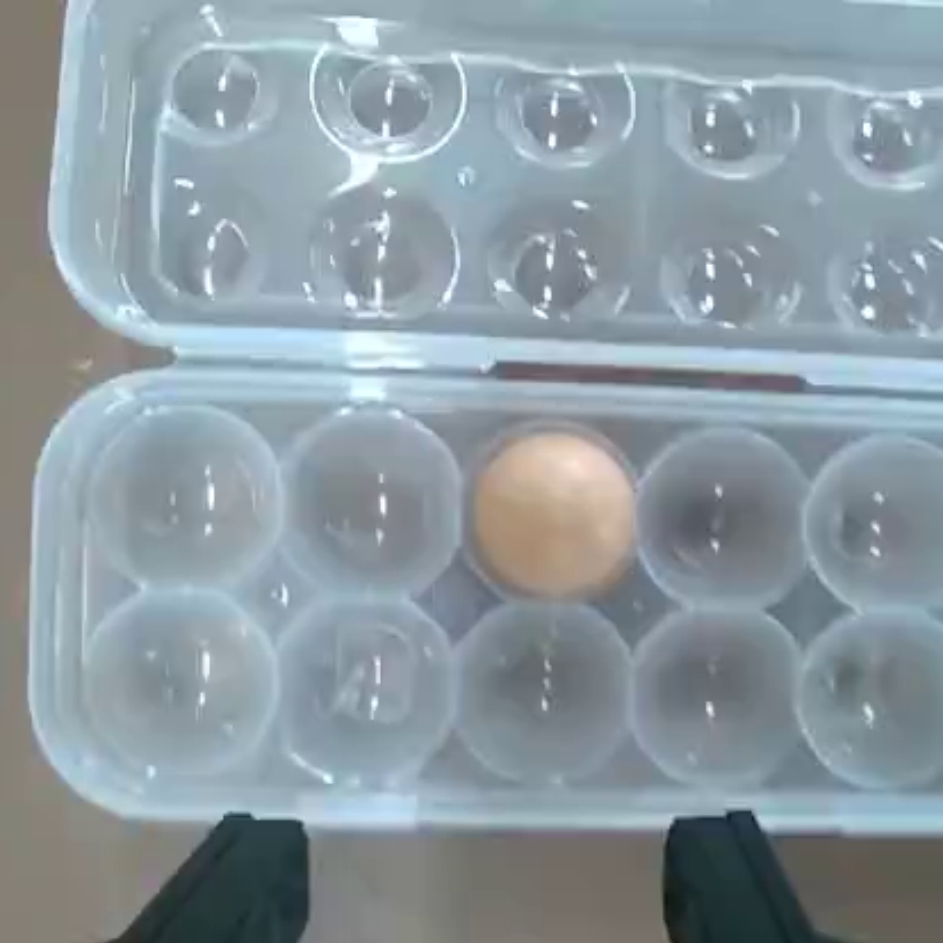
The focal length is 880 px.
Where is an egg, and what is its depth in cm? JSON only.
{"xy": [554, 495], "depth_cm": 21.9}
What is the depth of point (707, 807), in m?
0.230
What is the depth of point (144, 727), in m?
0.231
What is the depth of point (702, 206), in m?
0.244
